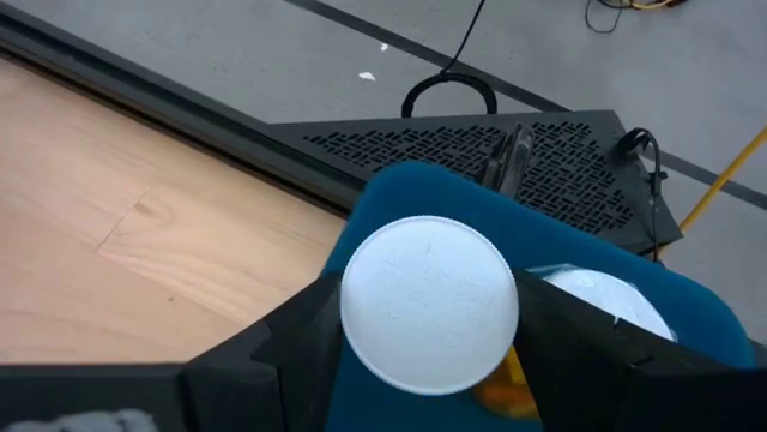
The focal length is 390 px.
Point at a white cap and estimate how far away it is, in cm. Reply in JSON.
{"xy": [429, 304], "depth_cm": 9.7}
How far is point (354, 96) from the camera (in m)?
1.338
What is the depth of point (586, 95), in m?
1.507
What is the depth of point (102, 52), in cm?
18.6
